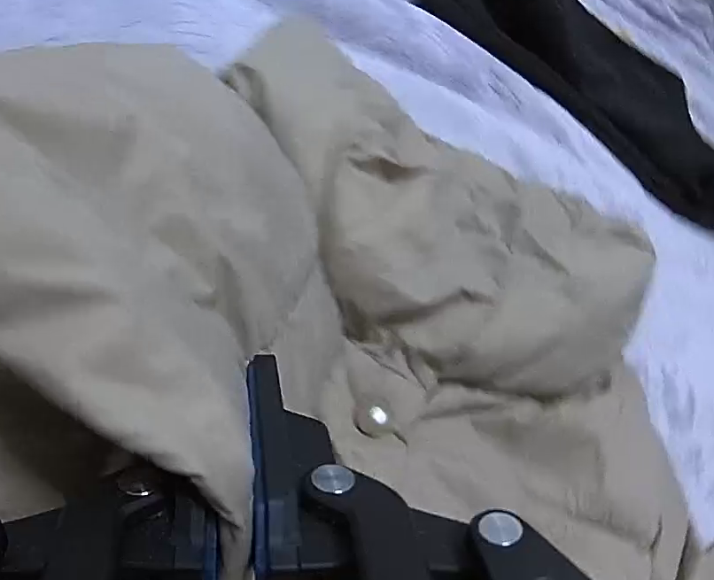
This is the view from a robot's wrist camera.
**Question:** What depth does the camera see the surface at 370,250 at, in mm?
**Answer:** 197

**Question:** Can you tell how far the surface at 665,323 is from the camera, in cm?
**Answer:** 37.3

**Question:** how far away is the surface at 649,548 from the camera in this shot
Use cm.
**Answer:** 22.7

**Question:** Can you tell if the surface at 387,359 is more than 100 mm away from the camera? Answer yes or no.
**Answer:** yes

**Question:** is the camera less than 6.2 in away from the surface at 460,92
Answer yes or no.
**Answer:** no

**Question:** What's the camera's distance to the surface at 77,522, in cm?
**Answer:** 6.2

